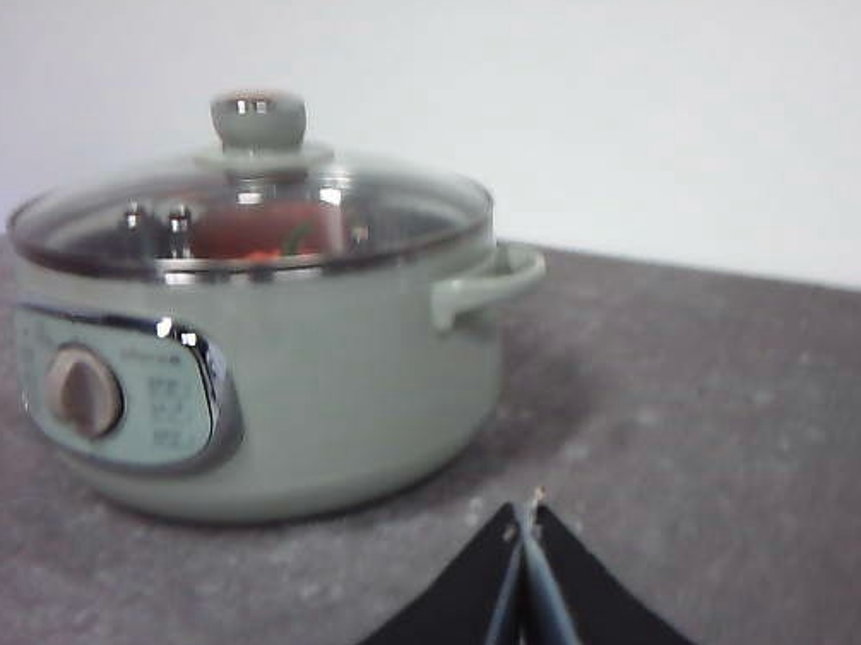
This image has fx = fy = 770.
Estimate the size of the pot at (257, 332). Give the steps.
Real size ≈ 24.8 cm
Opposite edges: (47, 437), (489, 196)
Apparent size = √((489 − 47)² + (437 − 196)²) = 503 px
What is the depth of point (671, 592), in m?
0.345
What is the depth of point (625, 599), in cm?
9.4
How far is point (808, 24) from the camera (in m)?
0.664
